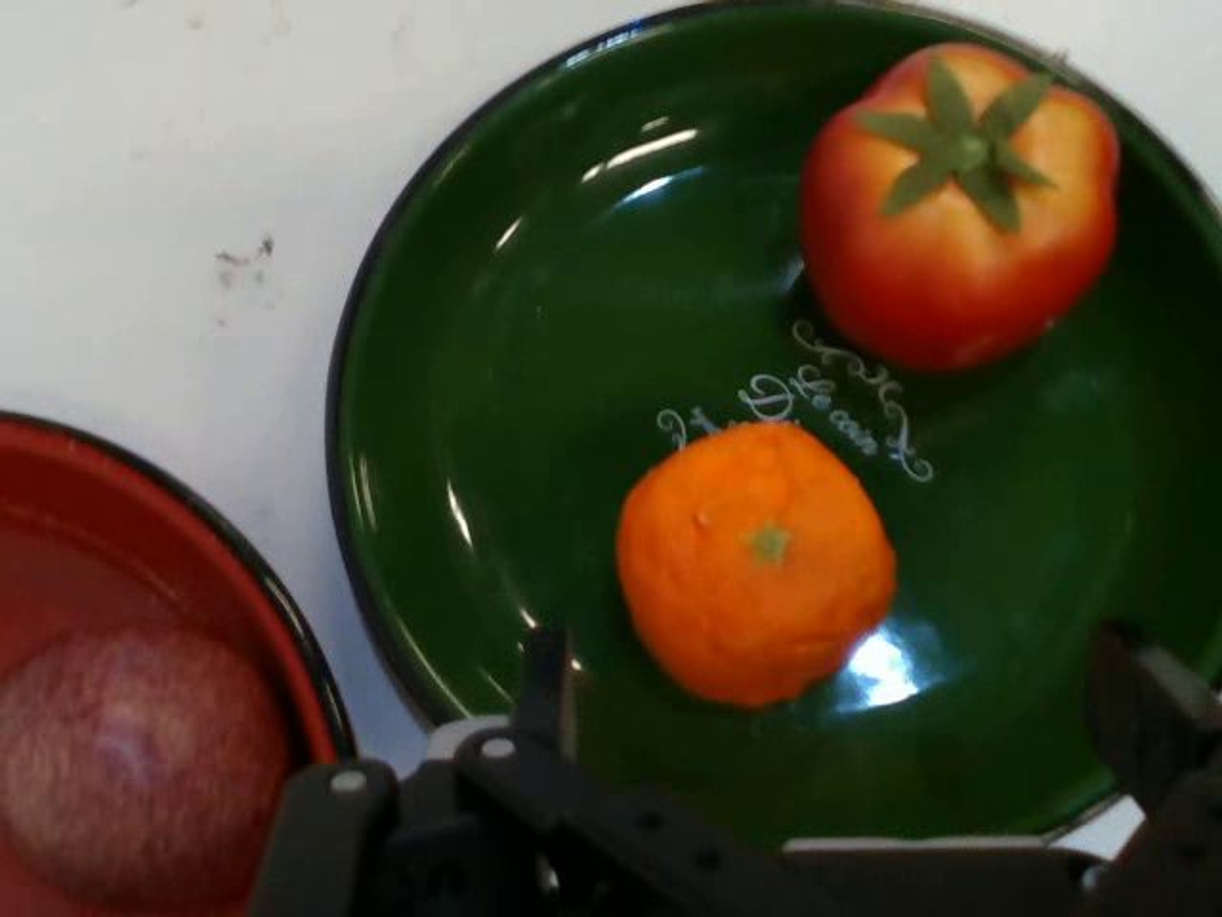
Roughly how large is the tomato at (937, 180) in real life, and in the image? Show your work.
Real size ≈ 6.8 cm
Edges: (865, 94), (1053, 320)
Size in the image = √((1053 - 865)² + (320 - 94)²) = 294 px
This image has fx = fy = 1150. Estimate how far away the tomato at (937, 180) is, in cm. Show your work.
Distance from the camera = focal length · real size / size in the image = 1150 · 6.8 / 294 = 26.6 cm
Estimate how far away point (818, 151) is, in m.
0.276
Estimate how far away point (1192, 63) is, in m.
0.331
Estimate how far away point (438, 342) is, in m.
0.311
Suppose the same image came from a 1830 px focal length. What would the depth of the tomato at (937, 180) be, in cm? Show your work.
Distance from the camera = focal length · real size / size in the image = 1830 · 6.8 / 294 = 42.3 cm
